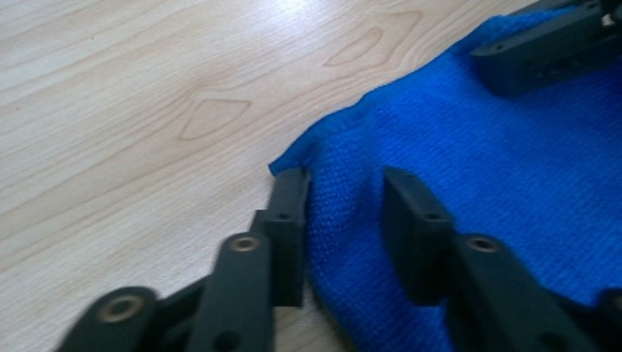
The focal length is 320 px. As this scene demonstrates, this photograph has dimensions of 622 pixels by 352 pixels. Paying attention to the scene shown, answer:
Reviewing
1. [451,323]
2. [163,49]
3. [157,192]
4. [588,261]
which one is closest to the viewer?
[451,323]

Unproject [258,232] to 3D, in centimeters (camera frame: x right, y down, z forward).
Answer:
(-1.2, 1.3, 7.3)

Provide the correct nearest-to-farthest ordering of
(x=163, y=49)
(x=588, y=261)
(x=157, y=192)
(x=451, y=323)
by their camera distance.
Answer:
(x=451, y=323), (x=588, y=261), (x=157, y=192), (x=163, y=49)

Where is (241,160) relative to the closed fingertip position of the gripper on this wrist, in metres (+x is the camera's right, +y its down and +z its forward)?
(-0.036, -0.013, 0.007)

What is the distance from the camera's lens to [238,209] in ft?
0.37

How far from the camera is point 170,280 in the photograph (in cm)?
10.2

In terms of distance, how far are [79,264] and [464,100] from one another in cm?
14.7

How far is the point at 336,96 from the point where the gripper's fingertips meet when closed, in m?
0.05

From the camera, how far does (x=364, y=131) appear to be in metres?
0.10

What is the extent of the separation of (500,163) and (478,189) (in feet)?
0.05

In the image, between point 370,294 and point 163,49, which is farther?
point 163,49

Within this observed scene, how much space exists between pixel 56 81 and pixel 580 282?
19.9 cm

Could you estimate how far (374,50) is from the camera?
0.481 feet

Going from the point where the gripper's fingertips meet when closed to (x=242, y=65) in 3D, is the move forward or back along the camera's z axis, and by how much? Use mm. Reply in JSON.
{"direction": "forward", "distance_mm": 25}

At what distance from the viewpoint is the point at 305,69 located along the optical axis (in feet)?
0.46

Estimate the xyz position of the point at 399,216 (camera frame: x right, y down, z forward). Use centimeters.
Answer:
(2.3, 1.0, 8.1)

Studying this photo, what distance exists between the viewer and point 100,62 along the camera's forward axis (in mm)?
135

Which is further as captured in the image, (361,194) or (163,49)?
(163,49)

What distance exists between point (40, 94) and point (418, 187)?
5.85 inches

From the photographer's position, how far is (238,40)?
145 millimetres

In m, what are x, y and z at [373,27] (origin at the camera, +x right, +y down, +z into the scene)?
(0.030, -0.072, 0.153)

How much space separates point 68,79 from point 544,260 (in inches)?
7.29

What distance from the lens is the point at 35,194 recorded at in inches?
4.36

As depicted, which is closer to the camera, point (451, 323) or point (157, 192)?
point (451, 323)

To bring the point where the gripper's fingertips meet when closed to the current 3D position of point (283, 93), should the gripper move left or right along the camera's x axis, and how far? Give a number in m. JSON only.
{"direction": "left", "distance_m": 0.021}

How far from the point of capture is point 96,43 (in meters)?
0.14
